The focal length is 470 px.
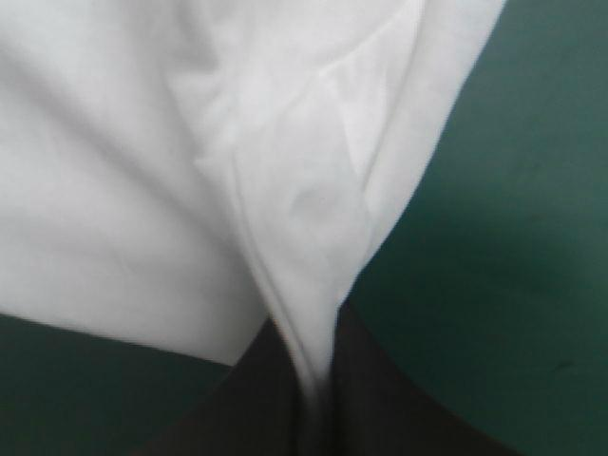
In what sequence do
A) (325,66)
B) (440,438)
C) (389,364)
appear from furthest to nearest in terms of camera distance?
(325,66)
(389,364)
(440,438)

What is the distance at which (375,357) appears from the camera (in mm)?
87

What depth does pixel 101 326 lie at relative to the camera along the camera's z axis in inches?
4.76

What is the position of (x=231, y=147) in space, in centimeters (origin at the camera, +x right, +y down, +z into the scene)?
(-1.7, -1.4, 10.9)

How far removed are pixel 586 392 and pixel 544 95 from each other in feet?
0.255

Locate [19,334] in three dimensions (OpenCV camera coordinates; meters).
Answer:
(-0.080, 0.037, 0.134)

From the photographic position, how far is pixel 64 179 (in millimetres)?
113

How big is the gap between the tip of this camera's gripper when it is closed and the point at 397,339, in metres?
0.024

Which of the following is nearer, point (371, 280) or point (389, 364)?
point (389, 364)

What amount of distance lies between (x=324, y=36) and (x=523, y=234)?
0.066 m

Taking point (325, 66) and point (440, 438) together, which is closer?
point (440, 438)

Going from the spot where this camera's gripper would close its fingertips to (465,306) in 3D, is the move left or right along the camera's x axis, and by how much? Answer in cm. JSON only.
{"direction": "right", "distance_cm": 4.0}

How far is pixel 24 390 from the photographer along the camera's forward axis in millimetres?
143

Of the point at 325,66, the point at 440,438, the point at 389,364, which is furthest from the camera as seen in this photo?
the point at 325,66

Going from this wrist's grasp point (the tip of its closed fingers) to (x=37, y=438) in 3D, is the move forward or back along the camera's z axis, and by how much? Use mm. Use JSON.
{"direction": "forward", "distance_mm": 25}

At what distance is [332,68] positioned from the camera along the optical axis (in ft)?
0.349

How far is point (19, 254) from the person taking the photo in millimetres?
117

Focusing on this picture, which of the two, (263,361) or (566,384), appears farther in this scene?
(566,384)

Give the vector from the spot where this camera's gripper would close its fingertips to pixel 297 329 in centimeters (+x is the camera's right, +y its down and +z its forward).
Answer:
(-0.2, -0.6, -2.3)

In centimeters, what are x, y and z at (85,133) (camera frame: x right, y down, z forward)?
(-5.0, -1.7, 10.9)

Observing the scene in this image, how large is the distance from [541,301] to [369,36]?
0.077 meters

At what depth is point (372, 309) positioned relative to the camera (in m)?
0.123

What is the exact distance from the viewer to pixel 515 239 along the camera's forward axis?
114 mm

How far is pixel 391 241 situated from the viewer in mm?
118

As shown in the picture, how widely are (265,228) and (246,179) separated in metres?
0.012

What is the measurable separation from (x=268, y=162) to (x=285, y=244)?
0.019 metres

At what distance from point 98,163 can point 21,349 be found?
0.216ft
